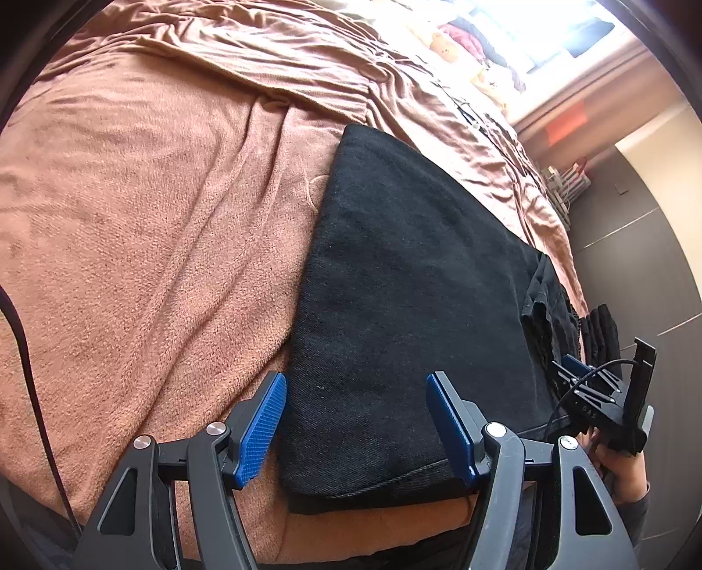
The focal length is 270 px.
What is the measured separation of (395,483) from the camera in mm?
105

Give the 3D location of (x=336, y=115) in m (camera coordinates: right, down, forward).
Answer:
(-0.018, -0.204, 0.241)

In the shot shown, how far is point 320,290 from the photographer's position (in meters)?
0.15

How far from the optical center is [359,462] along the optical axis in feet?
0.36

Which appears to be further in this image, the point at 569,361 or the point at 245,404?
the point at 569,361

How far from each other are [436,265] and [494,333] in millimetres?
85

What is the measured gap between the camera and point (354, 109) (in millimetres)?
271

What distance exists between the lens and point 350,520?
11.1 centimetres

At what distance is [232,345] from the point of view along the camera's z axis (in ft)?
0.40

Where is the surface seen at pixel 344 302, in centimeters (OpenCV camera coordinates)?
(-0.5, -0.1, 15.2)

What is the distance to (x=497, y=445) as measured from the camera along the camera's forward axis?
0.06 m

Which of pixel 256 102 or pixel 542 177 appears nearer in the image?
pixel 256 102

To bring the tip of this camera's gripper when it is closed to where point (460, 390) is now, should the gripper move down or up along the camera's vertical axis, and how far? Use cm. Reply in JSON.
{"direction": "down", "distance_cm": 2.6}

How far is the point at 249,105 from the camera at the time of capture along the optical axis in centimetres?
18.5

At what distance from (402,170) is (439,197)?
4.7 centimetres

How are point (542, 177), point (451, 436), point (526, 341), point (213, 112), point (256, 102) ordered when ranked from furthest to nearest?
point (542, 177) → point (526, 341) → point (256, 102) → point (213, 112) → point (451, 436)

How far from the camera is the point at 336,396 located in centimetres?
12.5

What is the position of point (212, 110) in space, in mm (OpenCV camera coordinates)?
(-119, -165, 164)

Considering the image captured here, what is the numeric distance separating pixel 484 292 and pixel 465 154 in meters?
0.34

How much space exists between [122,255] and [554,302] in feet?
1.42

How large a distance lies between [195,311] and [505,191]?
57.0cm

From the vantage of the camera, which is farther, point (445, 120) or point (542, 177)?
point (542, 177)

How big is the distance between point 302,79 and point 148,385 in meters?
0.35

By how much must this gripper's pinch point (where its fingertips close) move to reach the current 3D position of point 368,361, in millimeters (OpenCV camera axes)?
(9, -4, 12)

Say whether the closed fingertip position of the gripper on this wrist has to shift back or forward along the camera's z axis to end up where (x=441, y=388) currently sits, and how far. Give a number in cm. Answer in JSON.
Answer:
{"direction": "back", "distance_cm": 3.1}

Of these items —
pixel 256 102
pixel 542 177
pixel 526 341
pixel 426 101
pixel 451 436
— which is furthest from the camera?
pixel 542 177

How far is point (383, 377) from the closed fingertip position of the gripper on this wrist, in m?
0.02
